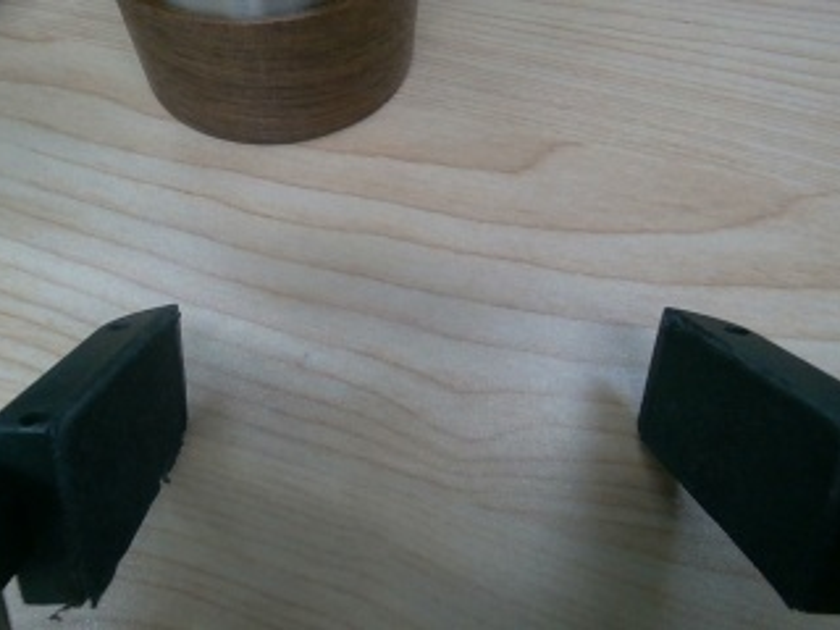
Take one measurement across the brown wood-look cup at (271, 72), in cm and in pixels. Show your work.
Real size ≈ 6.0 cm
Opposite edges: (145, 72), (405, 72)
Apparent size = 405 - 145 = 260 px
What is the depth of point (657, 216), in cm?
12.3
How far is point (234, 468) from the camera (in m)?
0.099
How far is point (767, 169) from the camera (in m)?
0.128
